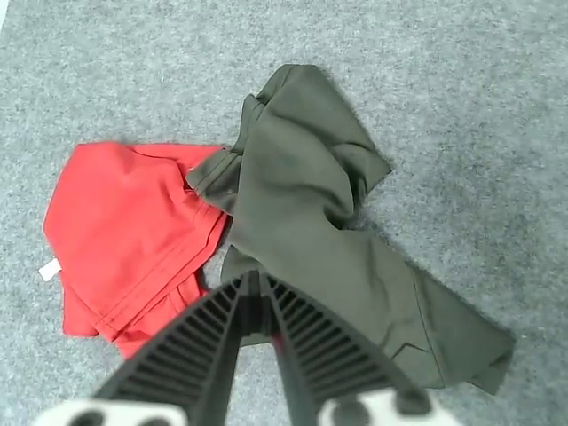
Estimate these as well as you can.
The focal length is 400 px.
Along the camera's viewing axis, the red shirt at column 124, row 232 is 32.8cm out.
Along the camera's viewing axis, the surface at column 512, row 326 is 28.4cm out.
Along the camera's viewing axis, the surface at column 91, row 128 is 39.3cm out.
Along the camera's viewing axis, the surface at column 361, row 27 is 35.6cm out.
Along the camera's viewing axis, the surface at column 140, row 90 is 39.0cm out.
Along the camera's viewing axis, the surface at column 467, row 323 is 28.5cm out.
